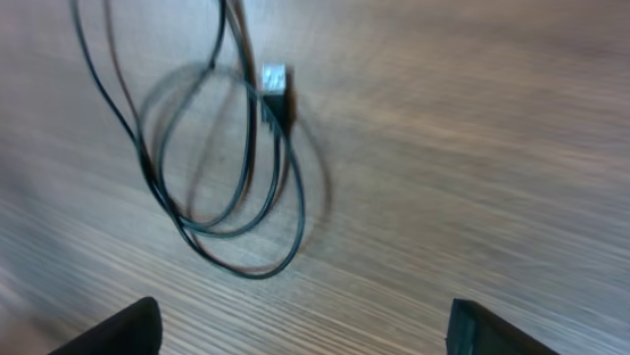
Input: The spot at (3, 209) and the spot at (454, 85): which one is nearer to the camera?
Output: The spot at (454, 85)
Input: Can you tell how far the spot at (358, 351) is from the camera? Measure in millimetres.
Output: 224 millimeters
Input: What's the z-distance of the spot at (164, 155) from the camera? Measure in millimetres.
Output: 239 millimeters
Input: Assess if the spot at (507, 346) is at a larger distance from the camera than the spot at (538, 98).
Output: No
